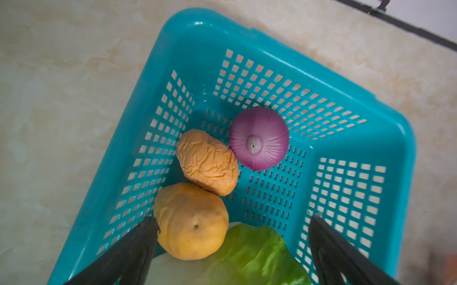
Q: how far till the fingertips are even with the purple onion
I need it in centimetres.
A: 9.7cm
Q: How far forward, along the gripper's axis, is the teal basket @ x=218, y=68 from the tips of the jaws, in centimetres?
A: 12.0cm
Q: Point the gripper at the teal basket: going by the camera picture, up or down?
A: up
Q: Which way is the purple onion from the gripper, left or right?
A: right
Q: Would you say the teal basket is left or right of the gripper?
A: left
